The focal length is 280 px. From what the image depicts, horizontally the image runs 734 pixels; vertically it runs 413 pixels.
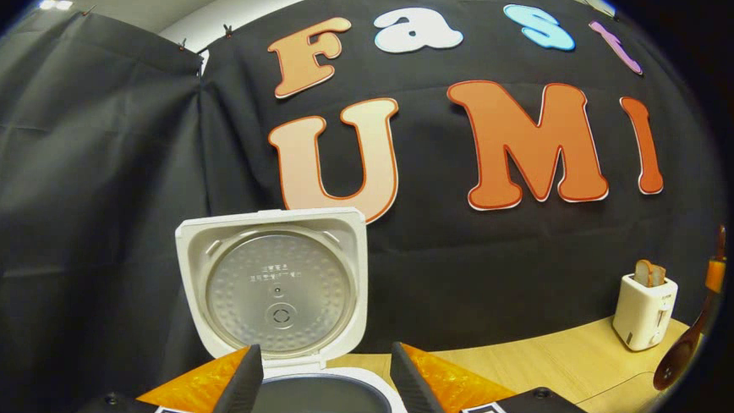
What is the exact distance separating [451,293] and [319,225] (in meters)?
0.40

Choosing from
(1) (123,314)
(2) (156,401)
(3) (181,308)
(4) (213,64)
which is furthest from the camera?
(4) (213,64)

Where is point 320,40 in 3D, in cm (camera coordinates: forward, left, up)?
(67.0, 10.8, 57.6)

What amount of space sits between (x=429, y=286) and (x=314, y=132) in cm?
49.6

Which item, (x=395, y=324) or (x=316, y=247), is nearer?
(x=316, y=247)

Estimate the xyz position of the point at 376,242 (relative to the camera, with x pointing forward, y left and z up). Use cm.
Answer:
(57.7, -2.2, -8.7)

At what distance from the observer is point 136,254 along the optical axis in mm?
491

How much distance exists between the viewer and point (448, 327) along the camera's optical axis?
1.900 feet

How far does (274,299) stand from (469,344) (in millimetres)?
530

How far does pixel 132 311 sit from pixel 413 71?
3.116 feet

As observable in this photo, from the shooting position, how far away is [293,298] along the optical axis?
33.0cm

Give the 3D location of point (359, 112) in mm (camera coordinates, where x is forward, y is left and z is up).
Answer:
(596, 9, 249)

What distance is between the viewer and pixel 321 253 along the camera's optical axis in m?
0.34

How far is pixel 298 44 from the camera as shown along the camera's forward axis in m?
0.70

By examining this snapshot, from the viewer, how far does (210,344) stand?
0.28 metres

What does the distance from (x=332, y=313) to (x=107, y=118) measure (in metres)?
0.82

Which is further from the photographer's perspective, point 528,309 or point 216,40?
point 216,40

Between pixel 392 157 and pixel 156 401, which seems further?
pixel 392 157

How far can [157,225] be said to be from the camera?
57.4 centimetres

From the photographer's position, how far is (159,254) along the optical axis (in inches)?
21.86

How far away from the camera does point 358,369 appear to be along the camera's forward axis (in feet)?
1.07

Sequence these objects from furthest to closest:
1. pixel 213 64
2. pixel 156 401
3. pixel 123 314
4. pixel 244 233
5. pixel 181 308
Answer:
pixel 213 64
pixel 181 308
pixel 123 314
pixel 244 233
pixel 156 401

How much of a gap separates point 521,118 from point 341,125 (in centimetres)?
41.4
